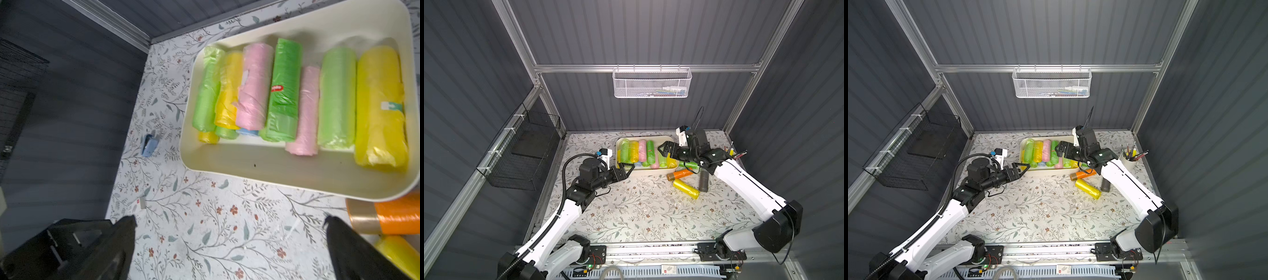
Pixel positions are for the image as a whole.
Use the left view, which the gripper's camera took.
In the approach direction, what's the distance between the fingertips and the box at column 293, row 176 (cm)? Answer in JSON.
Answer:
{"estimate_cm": 19.1}
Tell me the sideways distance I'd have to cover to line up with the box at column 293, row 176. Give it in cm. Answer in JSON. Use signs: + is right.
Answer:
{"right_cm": 10.2}
